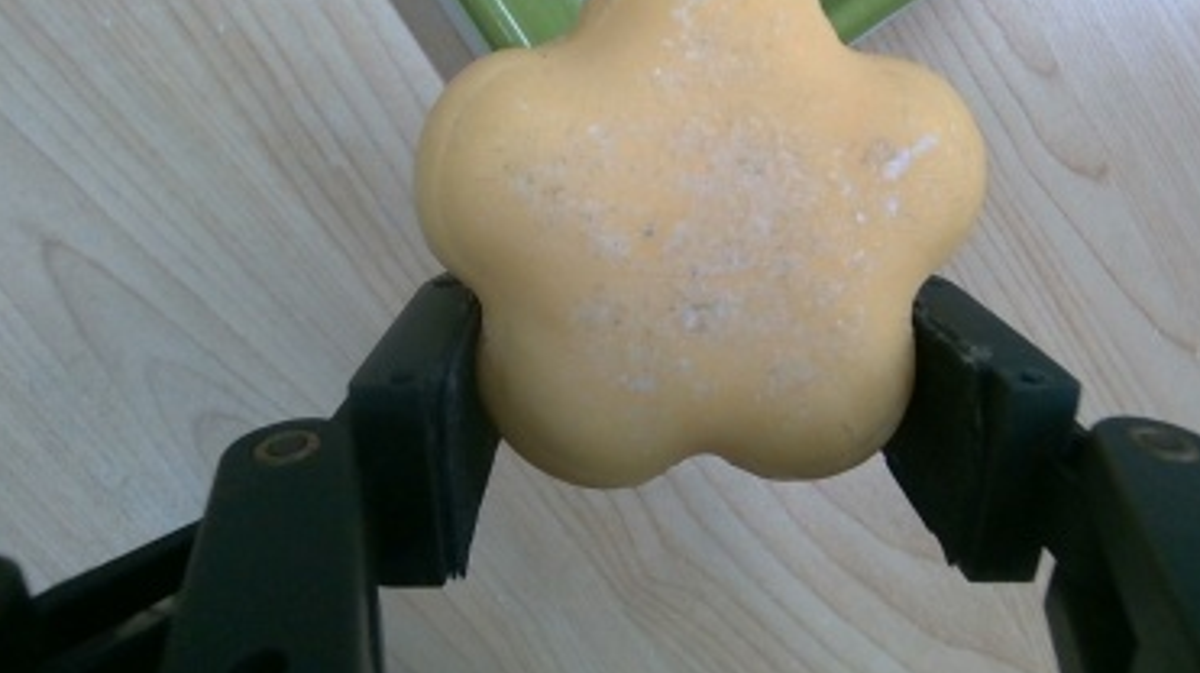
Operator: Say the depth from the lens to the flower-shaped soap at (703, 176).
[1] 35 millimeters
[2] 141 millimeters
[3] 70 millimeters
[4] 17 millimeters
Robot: [3] 70 millimeters
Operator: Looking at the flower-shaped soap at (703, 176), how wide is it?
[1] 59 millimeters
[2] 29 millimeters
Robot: [1] 59 millimeters
